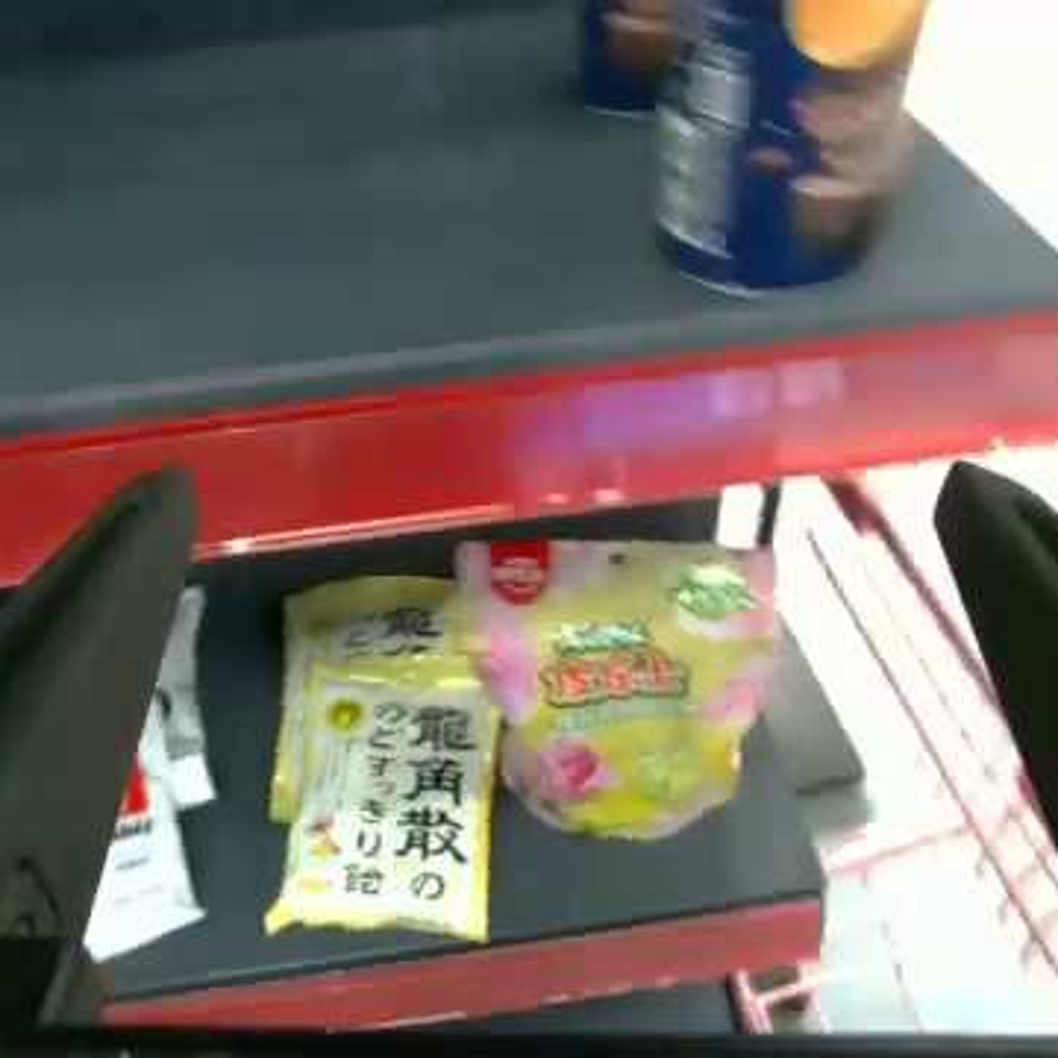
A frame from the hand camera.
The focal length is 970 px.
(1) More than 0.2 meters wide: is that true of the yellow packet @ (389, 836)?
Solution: No
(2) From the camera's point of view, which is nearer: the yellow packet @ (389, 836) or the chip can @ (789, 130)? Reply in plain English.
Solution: The chip can, I think.
